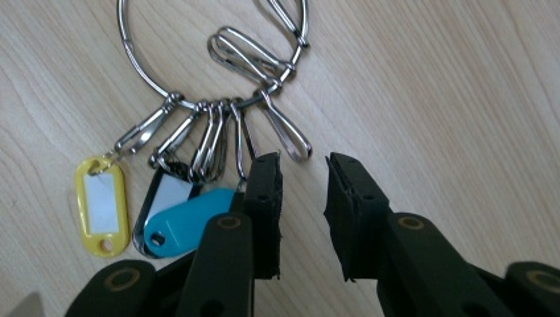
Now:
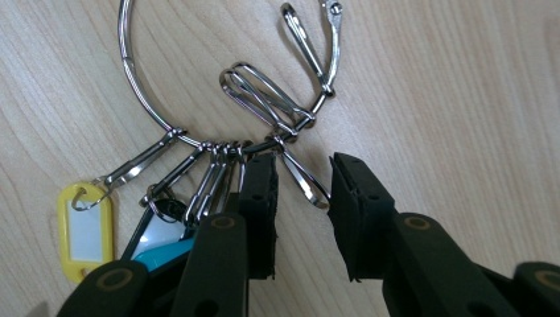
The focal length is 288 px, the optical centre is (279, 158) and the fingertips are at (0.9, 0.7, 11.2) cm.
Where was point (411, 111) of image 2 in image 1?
[381, 53]
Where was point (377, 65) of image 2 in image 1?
[343, 18]
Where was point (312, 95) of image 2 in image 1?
[290, 50]
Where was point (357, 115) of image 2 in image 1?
[333, 64]
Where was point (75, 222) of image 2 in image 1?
[91, 197]
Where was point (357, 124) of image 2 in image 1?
[335, 72]
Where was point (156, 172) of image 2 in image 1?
[159, 138]
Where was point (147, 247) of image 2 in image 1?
[159, 210]
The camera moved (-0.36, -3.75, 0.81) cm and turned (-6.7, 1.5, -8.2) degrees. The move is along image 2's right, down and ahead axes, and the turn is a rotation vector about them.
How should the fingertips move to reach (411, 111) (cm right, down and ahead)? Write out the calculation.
In image 1: (381, 53)
Lens distortion: small
Corrected for the turn = (381, 53) rotated by (6.7, -1.5, 8.2) degrees = (394, 30)
Shift in y = 30 − 111 = -81 px
Pixels from centre = 30 − 158 = -128 px
Depth = (focal length × move down − pixels from centre × move ahead) / shift = (288 × (-3.75) − (-128) × 0.81) / (-81) = (-1080 − (-103.68)) / (-81) = -976.32 / (-81) = 12.1 cm
Right of the camera = (x − centre x) × depth / focal length = (411 − 279) × 12.1 / 288 = 5.5 cm
Down from the camera = (y − centre y) × depth / focal length = (111 − 158) × 12.1 / 288 = -2.0 cm
From the fingertips = (right, down, depth) − fingertips = (5.5, -2.0, 12.1) − (0.9, 0.7, 11.2) = (4.6, -2.7, 0.9) cm
Between the fingers? no
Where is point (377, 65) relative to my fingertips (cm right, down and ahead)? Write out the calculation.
In image 1: (343, 18)
Lens distortion: small
Corrected for the turn = (343, 18) rotated by (6.7, -1.5, 8.2) degrees = (362, -14)
Shift in y = -14 − 65 = -79 px
Pixels from centre = -14 − 158 = -172 px
Depth = (focal length × move down − pixels from centre × move ahead) / shift = (288 × (-3.75) − (-172) × 0.81) / (-79) = (-1080 − (-139.32)) / (-79) = -940.68 / (-79) = 11.9 cm
Right of the camera = (x − centre x) × depth / focal length = (377 − 279) × 11.9 / 288 = 4.0 cm
Down from the camera = (y − centre y) × depth / focal length = (65 − 158) × 11.9 / 288 = -3.8 cm
From the fingertips = (right, down, depth) − fingertips = (4.0, -3.8, 11.9) − (0.9, 0.7, 11.2) = (3.1, -4.5, 0.7) cm
Between the fingers? no
